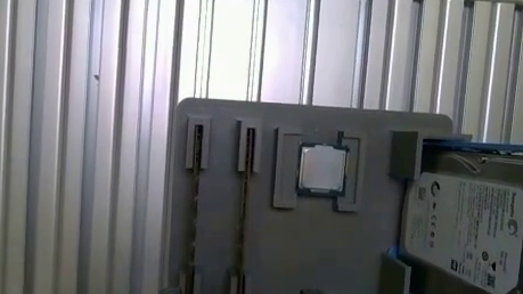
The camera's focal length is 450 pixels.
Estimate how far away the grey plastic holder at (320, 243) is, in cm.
33.8
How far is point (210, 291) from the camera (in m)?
0.335
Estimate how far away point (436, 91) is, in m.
0.338
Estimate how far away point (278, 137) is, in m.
0.319
